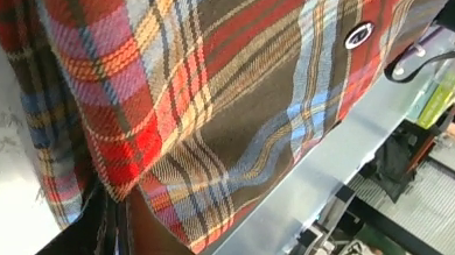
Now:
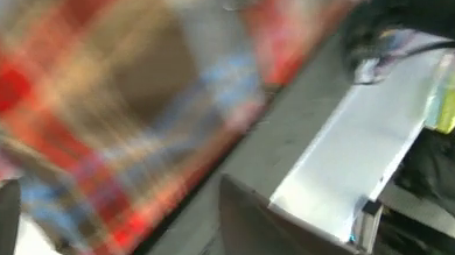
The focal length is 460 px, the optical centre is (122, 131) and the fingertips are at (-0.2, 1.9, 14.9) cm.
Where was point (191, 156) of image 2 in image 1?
[249, 192]
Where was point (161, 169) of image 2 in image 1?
[220, 203]
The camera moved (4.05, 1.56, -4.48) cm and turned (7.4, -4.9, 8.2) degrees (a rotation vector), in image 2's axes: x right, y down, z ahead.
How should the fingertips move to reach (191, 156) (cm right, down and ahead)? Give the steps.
In image 1: (249, 192)
Lens distortion: small
Corrected for the turn = (249, 192) rotated by (-7.4, 4.9, -8.2) degrees = (308, 233)
Shift in x = 308 − 191 = 117 px
Pixels from centre = 308 − 122 = 186 px
Depth = (focal length × move right − pixels from centre × move ahead) / shift = (460 × 4.05 − 186 × (-4.48)) / 117 = (1863 − (-833.28)) / 117 = 2696.28 / 117 = 23.0 cm
Right of the camera = (x − centre x) × depth / focal length = (191 − 122) × 23.0 / 460 = 3.5 cm
Down from the camera = (y − centre y) × depth / focal length = (156 − 131) × 23.0 / 460 = 1.2 cm
From the fingertips = (right, down, depth) − fingertips = (3.5, 1.2, 23.0) − (-0.2, 1.9, 14.9) = (3.7, -0.7, 8.1) cm
Would closing now pinch that exact spot? no
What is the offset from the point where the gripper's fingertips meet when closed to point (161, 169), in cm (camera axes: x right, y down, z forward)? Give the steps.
In image 1: (220, 203)
Lens distortion: small
Corrected for the turn = (220, 203) rotated by (-7.4, 4.9, -8.2) degrees = (279, 249)
Shift in x = 279 − 161 = 118 px
Pixels from centre = 279 − 122 = 157 px
Depth = (focal length × move right − pixels from centre × move ahead) / shift = (460 × 4.05 − 157 × (-4.48)) / 118 = (1863 − (-703.36)) / 118 = 2566.36 / 118 = 21.7 cm
Right of the camera = (x − centre x) × depth / focal length = (161 − 122) × 21.7 / 460 = 1.8 cm
Down from the camera = (y − centre y) × depth / focal length = (169 − 131) × 21.7 / 460 = 1.8 cm
From the fingertips = (right, down, depth) − fingertips = (1.8, 1.8, 21.7) − (-0.2, 1.9, 14.9) = (2.0, -0.1, 6.8) cm
Would closing now pinch that exact spot? no
